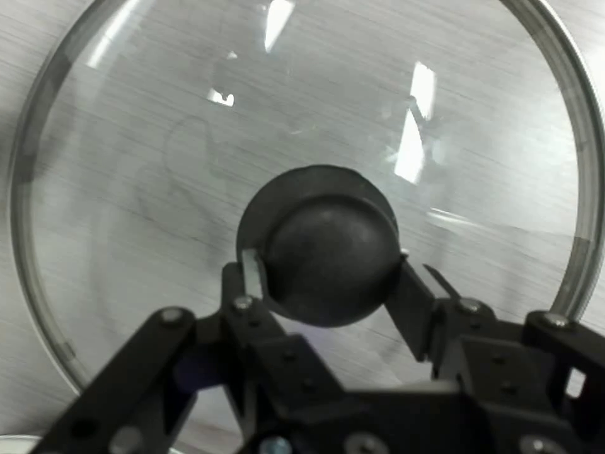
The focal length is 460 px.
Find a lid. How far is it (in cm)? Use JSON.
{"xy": [200, 95], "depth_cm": 26.2}
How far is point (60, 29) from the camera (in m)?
0.263
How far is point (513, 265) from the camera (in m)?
0.265
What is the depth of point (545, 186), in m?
0.257
